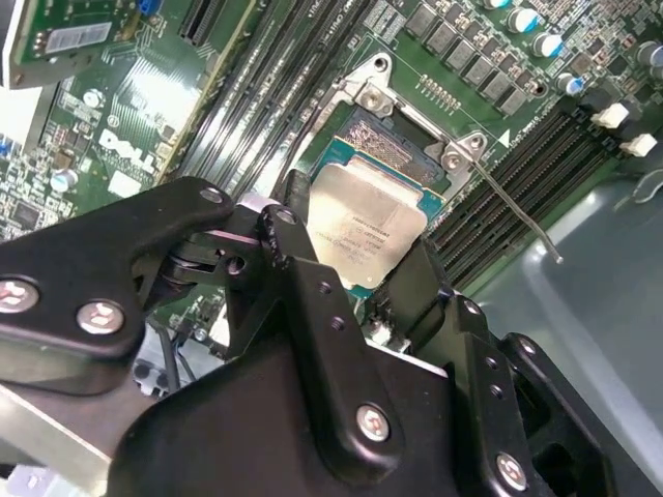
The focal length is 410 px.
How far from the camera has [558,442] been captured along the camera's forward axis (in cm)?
9.3

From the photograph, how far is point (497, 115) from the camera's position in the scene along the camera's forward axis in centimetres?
18.1

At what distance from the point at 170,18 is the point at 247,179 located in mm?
73

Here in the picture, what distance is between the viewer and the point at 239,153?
0.189 metres

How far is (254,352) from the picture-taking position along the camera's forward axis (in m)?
0.074

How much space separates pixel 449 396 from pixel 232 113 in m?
0.146

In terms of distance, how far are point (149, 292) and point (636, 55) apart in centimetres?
20.5

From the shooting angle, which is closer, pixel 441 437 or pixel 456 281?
pixel 441 437

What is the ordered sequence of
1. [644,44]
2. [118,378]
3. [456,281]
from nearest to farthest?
[118,378] < [644,44] < [456,281]

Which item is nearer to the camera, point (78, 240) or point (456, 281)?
point (78, 240)

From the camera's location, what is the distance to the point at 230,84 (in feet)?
0.566

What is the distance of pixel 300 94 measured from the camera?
6.93 inches

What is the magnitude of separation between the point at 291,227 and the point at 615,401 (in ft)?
0.433

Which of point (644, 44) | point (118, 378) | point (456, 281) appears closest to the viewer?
point (118, 378)

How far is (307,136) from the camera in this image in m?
0.186

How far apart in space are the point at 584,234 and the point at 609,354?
2.55 inches

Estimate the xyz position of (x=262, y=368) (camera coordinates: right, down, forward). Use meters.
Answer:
(-0.012, 0.021, 0.070)

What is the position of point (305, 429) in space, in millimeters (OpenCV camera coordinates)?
(-4, 28, 64)

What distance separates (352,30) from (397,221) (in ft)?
0.263

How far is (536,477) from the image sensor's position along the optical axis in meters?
0.069

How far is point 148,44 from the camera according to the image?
16.7 centimetres

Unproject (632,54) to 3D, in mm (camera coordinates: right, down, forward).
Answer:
(125, -80, 168)

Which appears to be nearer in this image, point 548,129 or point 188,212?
point 188,212
